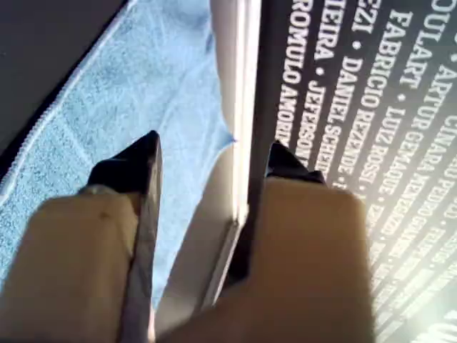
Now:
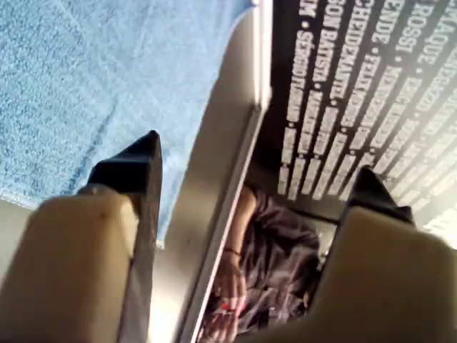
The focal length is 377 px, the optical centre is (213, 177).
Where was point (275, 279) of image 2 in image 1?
out of view
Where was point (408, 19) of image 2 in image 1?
[368, 157]
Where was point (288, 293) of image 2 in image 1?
out of view
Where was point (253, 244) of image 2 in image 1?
out of view
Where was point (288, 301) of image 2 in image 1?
out of view
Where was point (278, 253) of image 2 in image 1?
out of view
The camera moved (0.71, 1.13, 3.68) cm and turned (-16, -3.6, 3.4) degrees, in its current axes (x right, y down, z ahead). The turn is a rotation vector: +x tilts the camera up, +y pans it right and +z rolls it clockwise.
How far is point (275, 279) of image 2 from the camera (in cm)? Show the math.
Same point in image 1: out of view, so can't triangulate
Depth ~ 129.0 cm
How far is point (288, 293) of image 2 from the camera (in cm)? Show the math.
Same point in image 1: out of view, so can't triangulate
Depth ~ 130.8 cm
